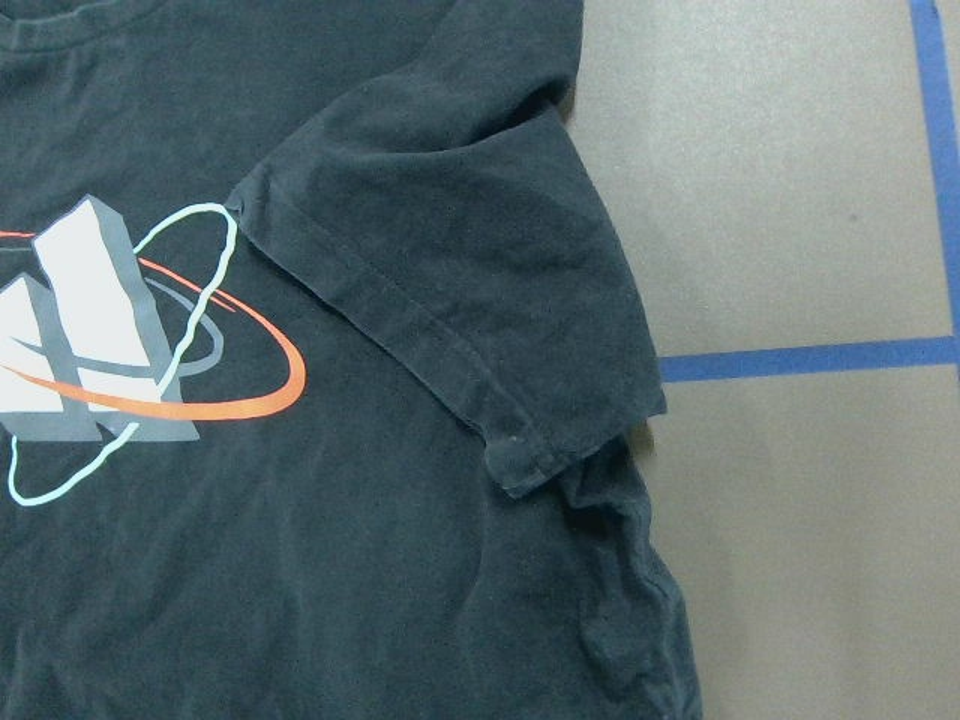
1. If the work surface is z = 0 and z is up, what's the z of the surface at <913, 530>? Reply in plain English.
Relative to the work surface, the height of the surface at <913, 530> is 0.0 centimetres.
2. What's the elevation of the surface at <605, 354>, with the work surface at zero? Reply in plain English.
Relative to the work surface, the height of the surface at <605, 354> is 2.8 centimetres.
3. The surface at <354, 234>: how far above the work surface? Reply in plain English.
Measured up from the work surface, the surface at <354, 234> is at 1.7 centimetres.
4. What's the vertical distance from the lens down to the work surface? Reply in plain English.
The lens's height over the work surface is 27.5 centimetres.
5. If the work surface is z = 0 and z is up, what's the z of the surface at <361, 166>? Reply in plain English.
Measured up from the work surface, the surface at <361, 166> is at 2.6 centimetres.
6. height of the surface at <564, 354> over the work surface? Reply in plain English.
The surface at <564, 354> is 2.6 centimetres above the work surface.
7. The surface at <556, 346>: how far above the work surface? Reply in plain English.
The surface at <556, 346> is 2.5 centimetres above the work surface.
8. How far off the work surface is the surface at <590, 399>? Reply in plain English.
Relative to the work surface, the height of the surface at <590, 399> is 3.1 centimetres.
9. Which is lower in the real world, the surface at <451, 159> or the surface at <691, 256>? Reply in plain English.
The one that's lower is the surface at <691, 256>.
